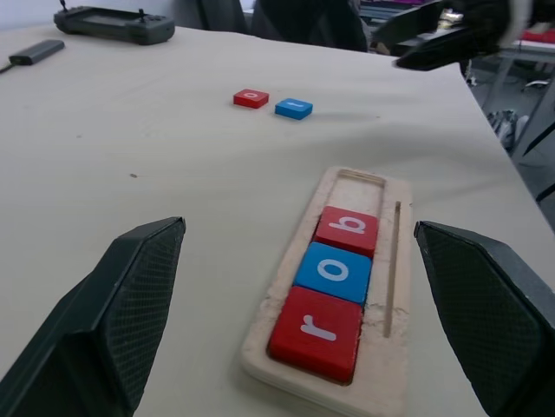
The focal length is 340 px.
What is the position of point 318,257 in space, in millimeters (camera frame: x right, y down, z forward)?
(19, 22, 161)

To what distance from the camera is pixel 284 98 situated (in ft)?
1.263

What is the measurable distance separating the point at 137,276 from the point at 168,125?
0.856 ft

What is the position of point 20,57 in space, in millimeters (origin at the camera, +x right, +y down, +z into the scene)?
(-317, -189, 416)

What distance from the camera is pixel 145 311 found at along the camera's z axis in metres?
0.073

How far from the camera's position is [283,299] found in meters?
0.142

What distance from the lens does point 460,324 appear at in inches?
3.14

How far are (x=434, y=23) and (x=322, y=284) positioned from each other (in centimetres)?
27.6

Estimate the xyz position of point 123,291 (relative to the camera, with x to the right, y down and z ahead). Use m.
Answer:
(-0.029, 0.015, 0.063)

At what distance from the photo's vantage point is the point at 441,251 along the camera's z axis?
9.1cm

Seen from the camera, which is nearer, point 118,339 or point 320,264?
point 118,339

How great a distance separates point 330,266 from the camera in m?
0.156

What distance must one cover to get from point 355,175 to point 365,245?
85mm

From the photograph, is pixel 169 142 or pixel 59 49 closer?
pixel 169 142

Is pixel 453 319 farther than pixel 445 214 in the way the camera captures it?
No

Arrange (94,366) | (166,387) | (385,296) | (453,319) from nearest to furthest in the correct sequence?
(94,366) < (453,319) < (166,387) < (385,296)

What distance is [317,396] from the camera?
4.50 inches

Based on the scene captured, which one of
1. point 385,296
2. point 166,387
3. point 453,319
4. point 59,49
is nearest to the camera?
point 453,319

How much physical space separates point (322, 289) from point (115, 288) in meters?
0.096

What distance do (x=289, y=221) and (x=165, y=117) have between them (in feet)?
0.604

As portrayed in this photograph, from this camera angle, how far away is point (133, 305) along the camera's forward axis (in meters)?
0.067

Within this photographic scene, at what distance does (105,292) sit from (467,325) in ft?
0.251

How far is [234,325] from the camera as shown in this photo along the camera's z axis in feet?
0.465
